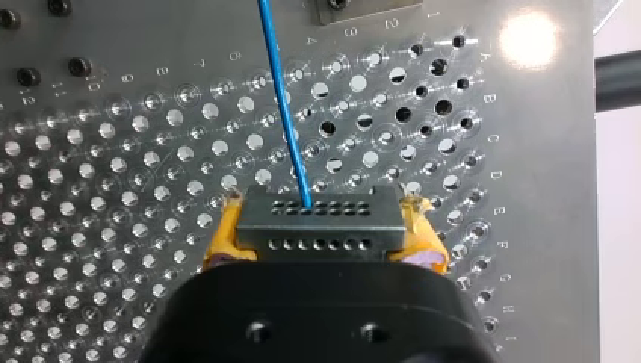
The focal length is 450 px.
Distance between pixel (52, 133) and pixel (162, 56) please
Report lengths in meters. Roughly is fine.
0.08 m
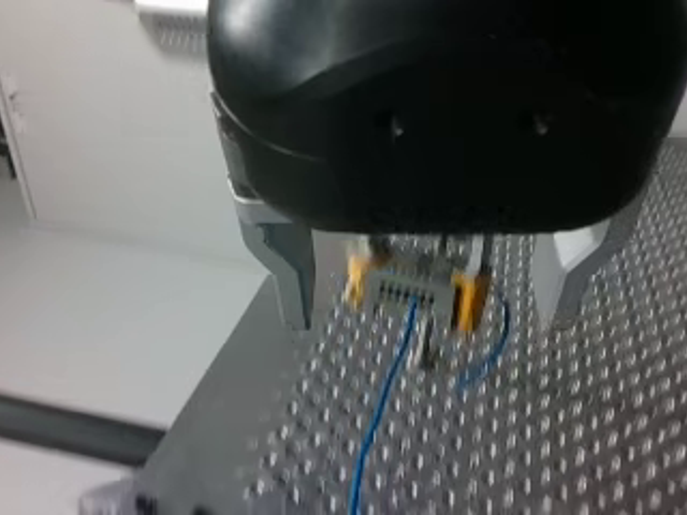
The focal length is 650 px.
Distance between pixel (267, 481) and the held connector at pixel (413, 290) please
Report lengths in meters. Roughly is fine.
0.14 m
